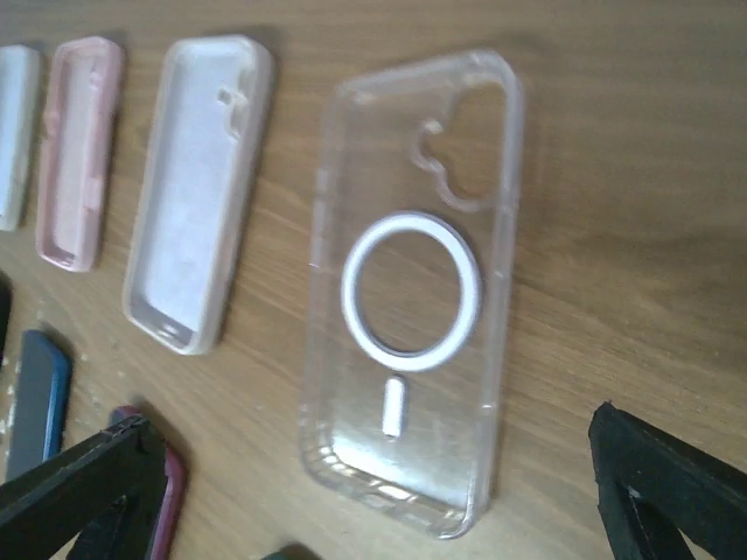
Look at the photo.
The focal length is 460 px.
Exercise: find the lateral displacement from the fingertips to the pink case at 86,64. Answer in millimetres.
left by 200 millimetres
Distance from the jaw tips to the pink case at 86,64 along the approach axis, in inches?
about 10.8 inches
